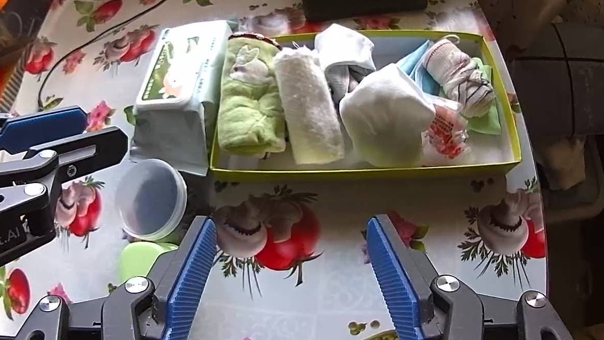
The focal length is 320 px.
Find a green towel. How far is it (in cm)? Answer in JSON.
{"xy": [249, 104], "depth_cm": 27.7}
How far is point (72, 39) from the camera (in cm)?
48.0
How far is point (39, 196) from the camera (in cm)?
7.4
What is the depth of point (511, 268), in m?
0.22
